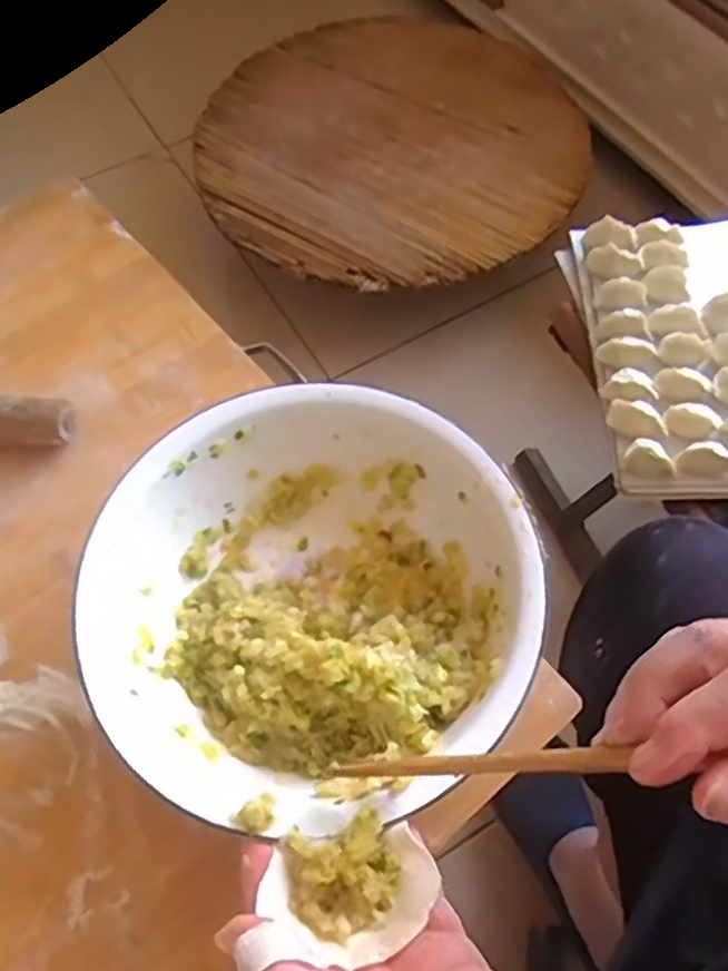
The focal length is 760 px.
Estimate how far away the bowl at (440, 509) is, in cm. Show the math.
Opposite edges: (71, 619), (545, 616)
Actual size ≈ 24.9 cm
Size in the image = sqrt((545 - 71)^2 + (619 - 616)^2) = 474 px
Depth = focal length * actual size / size in the image = 760 * 24.9 / 474 = 39.9 cm
